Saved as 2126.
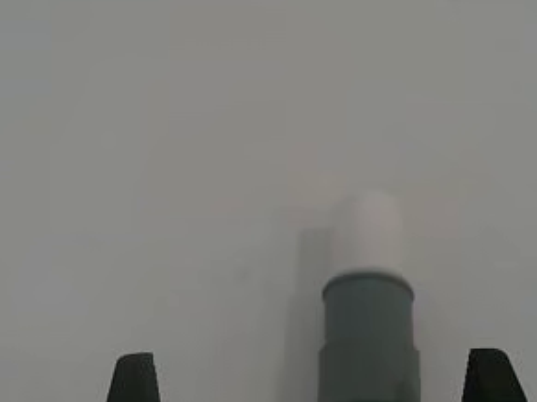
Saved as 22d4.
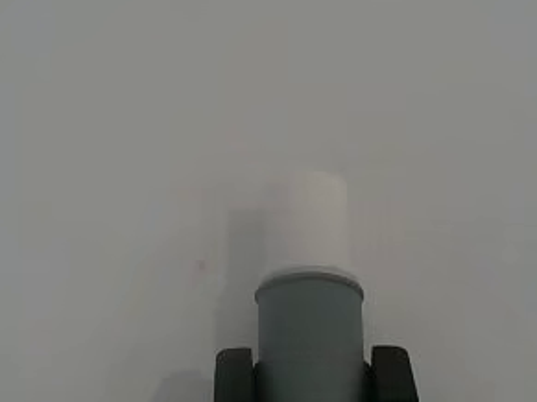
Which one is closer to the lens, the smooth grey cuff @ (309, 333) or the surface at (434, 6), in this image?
smooth grey cuff @ (309, 333)
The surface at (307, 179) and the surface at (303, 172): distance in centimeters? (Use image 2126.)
0.3
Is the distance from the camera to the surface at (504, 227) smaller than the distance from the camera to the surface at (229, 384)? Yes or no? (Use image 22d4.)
no
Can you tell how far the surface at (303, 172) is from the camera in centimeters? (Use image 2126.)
23.6
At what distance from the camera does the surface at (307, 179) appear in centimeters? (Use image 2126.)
23.5
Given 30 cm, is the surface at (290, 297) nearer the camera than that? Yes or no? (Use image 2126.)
yes
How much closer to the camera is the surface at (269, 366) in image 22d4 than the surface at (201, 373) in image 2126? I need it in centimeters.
4.5
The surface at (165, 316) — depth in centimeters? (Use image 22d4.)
19.3
